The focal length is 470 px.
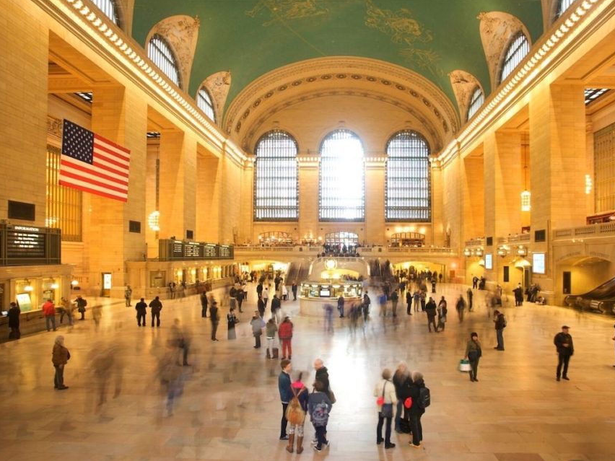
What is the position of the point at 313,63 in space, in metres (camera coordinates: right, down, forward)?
(0.53, -14.08, 39.18)

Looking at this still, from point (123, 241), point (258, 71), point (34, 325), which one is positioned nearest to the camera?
point (34, 325)

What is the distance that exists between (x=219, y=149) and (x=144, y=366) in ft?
98.4

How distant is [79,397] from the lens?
298 inches

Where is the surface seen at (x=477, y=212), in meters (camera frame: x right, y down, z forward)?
(13.57, -1.44, 36.80)

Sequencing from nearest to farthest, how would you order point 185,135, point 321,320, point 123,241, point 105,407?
1. point 105,407
2. point 321,320
3. point 123,241
4. point 185,135

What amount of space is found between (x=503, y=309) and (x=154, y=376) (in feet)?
49.9

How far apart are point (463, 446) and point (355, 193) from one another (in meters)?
42.3

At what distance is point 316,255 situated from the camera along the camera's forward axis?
1482 inches

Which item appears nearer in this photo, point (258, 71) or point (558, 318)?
point (558, 318)

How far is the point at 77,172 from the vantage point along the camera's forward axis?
1773 centimetres

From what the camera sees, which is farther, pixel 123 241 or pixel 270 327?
pixel 123 241

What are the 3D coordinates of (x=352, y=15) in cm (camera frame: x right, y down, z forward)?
(303, -1440, 3111)

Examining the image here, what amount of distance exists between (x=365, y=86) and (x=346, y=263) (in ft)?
70.9

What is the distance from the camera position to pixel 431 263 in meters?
39.5

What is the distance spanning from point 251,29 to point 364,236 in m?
23.2

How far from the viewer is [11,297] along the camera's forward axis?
42.8 feet

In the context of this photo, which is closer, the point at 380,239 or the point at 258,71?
the point at 258,71

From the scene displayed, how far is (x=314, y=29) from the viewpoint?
109 feet

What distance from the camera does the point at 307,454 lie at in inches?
215

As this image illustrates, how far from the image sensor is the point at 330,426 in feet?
20.9

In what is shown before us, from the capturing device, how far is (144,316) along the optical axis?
47.9ft

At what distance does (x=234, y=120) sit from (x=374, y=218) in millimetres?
16506
